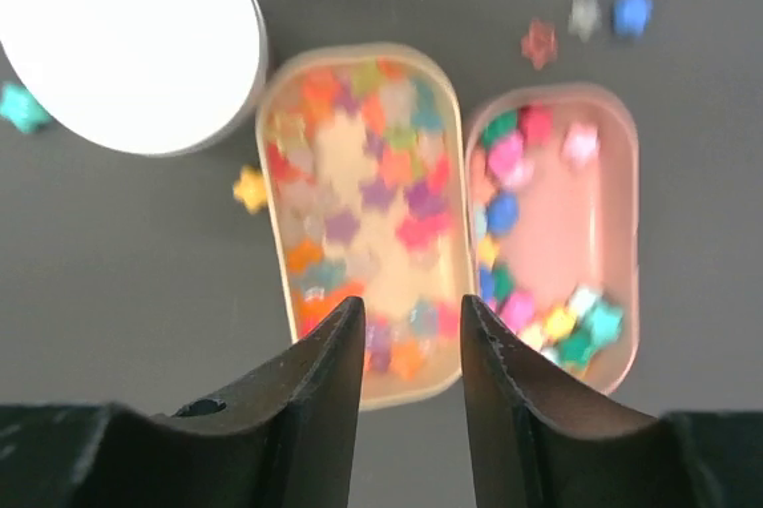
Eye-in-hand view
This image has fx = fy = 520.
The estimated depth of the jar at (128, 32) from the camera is 18 cm.
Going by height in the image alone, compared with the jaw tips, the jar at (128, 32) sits higher.
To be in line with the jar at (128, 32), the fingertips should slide 10 cm left.
